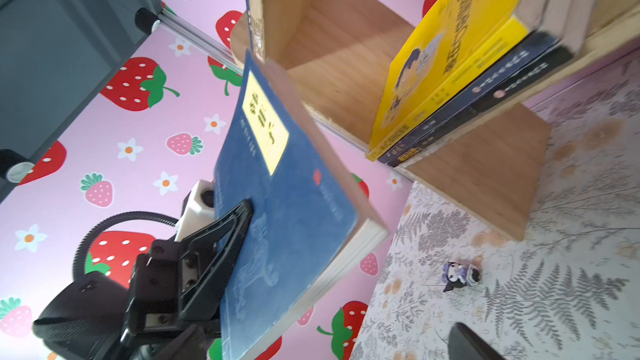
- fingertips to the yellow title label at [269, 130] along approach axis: 11.4 cm
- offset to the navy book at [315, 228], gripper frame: 0.4 cm left, 2.4 cm up, 3.6 cm forward
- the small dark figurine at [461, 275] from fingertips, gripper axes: 21.4 cm right, 19.3 cm down, 23.6 cm forward
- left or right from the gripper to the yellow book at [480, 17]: Right
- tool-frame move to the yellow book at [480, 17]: 10.4 cm right, 11.4 cm up, 13.6 cm forward
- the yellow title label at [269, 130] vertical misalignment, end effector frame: 4.9 cm up
